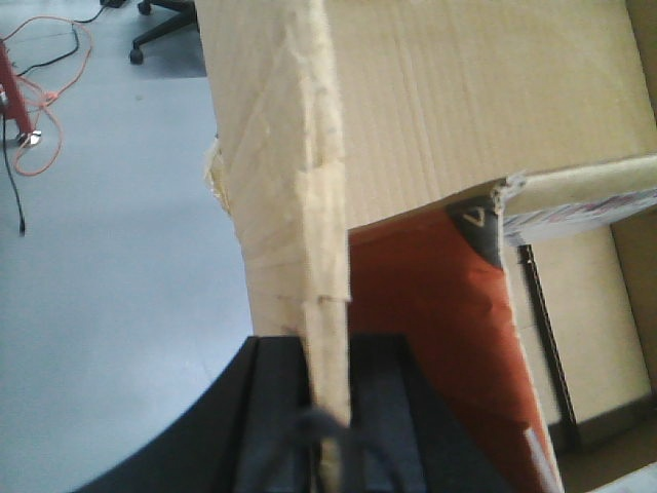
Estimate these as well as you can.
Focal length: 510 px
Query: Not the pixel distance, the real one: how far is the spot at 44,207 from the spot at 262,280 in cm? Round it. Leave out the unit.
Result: 114
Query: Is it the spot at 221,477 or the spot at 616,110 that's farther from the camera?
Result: spot at 616,110
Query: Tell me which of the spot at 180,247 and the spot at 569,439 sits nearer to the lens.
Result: spot at 569,439
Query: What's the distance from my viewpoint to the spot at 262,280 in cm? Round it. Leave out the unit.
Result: 15
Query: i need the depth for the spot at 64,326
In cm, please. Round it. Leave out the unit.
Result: 107
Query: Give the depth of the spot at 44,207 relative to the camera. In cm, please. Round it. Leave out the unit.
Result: 113
